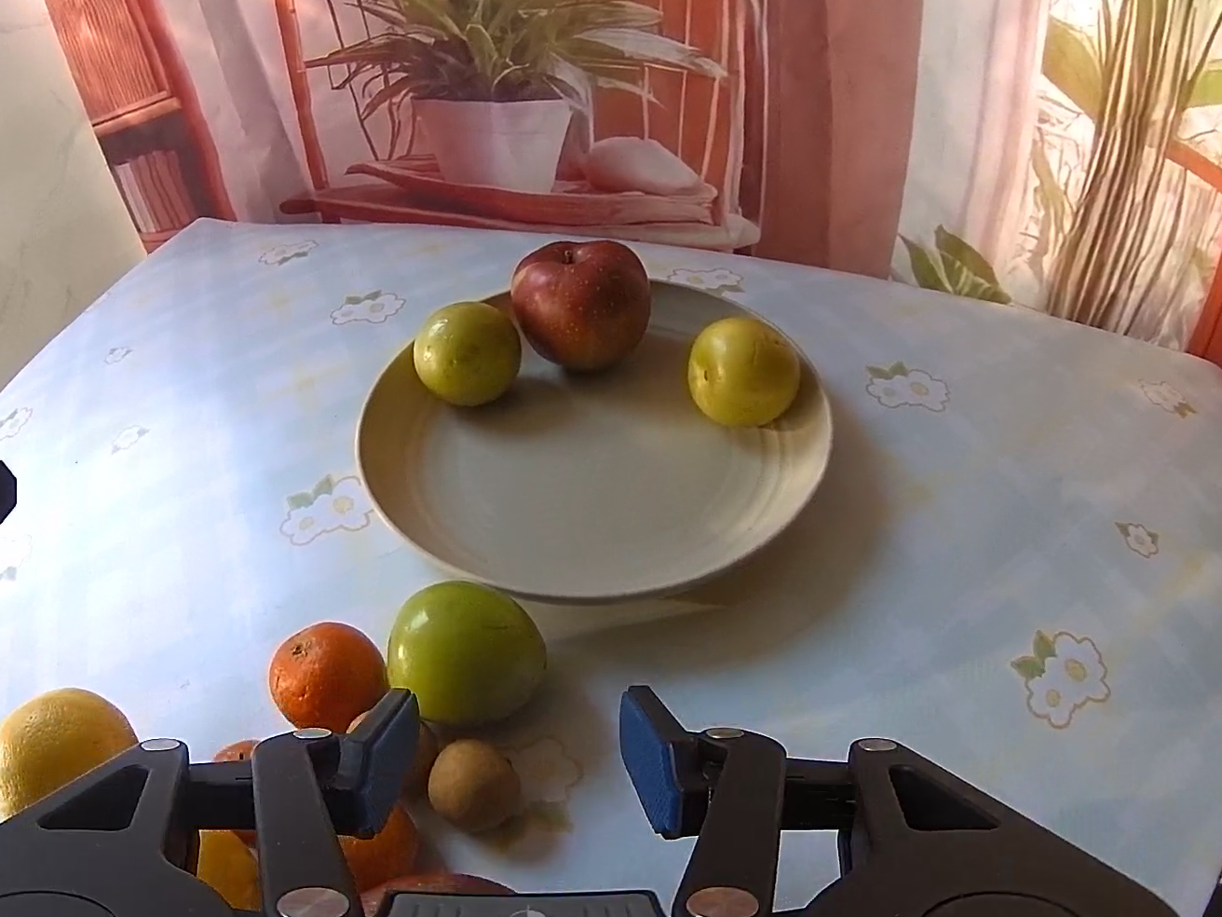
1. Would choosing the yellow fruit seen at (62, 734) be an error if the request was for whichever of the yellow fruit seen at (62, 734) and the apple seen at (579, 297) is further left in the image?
No.
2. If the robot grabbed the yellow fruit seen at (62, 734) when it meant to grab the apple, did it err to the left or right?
Left.
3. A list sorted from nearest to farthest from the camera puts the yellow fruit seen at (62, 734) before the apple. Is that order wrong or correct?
Correct.
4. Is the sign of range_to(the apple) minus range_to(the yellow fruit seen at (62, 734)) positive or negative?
Positive.
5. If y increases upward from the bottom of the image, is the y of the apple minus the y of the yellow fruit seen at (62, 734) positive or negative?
Positive.
